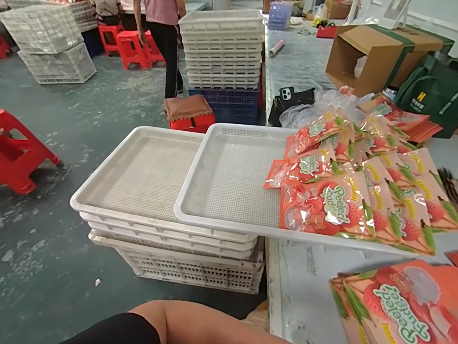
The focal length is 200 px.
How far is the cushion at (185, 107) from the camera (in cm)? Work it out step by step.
Endpoints: (165, 110), (208, 103)
Physical size ≈ 32.1 cm
Size in pixels = √((208 − 165)² + (110 − 103)²) = 44 px
Depth = focal length × physical size / size in pixels = 200 × 32.1 / 44 = 145.9 cm
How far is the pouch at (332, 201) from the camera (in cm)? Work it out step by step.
Endpoints: (280, 205), (370, 205)
Physical size ≈ 23.6 cm
Size in pixels = 370 − 280 = 90 px
Depth = focal length × physical size / size in pixels = 200 × 23.6 / 90 = 52.4 cm
